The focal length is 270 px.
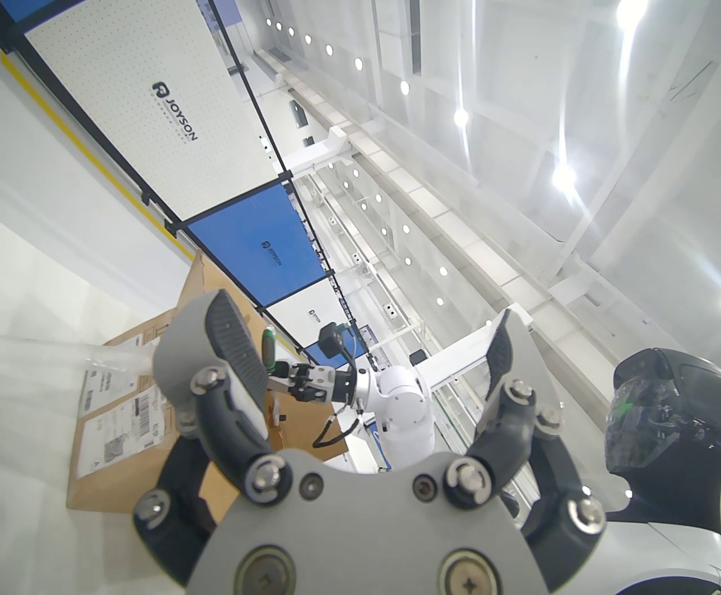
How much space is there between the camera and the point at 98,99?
1.530 meters

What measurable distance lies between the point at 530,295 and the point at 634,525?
17.040 feet

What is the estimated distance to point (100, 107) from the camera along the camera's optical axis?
1568 mm

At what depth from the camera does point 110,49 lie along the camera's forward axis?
4.562 feet

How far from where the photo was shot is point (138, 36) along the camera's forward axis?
4.615ft

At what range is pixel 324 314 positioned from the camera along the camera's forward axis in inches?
170.23

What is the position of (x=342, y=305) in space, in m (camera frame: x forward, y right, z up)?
(4.304, -0.405, -0.123)

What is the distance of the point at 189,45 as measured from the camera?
155.0 cm

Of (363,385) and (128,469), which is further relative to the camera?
(363,385)

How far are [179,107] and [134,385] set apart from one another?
223.6cm

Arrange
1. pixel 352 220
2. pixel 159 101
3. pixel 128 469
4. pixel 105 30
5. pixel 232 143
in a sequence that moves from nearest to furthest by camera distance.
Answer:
pixel 128 469 → pixel 105 30 → pixel 159 101 → pixel 232 143 → pixel 352 220

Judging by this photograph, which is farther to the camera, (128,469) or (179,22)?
(179,22)

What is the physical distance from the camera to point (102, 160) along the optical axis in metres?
1.762

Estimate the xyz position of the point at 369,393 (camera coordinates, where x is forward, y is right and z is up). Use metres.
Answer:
(0.471, 0.004, -0.169)

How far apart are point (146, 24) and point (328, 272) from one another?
2698 mm

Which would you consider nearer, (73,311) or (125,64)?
(73,311)

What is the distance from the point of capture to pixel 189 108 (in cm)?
178.3

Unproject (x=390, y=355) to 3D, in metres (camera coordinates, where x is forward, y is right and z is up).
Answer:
(6.870, 0.583, -1.474)

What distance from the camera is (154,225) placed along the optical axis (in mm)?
2105

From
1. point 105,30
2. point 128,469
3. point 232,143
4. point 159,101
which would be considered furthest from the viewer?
point 232,143

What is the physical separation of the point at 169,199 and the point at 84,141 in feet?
2.037

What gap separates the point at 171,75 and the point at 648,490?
106.64 inches

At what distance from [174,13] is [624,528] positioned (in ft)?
8.845
